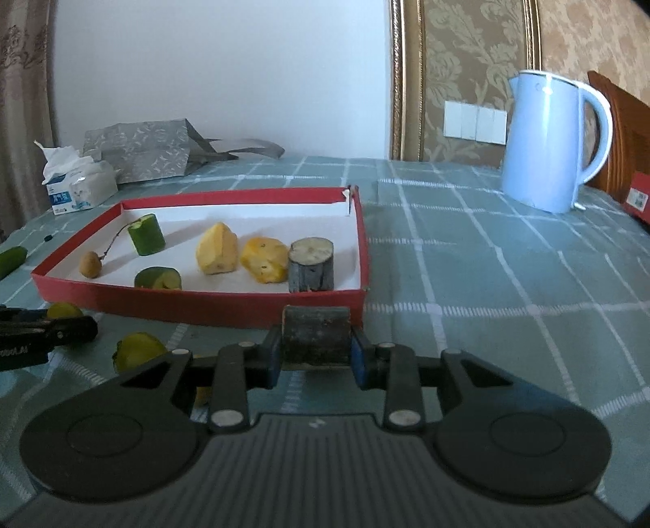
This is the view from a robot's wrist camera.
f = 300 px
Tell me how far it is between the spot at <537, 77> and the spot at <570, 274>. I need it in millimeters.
334 millimeters
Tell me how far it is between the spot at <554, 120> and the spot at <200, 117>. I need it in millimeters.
875 millimeters
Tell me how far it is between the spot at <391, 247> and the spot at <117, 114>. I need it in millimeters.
1019 millimeters
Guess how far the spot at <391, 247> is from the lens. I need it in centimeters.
29.5 centimeters
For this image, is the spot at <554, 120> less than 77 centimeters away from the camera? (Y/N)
Y
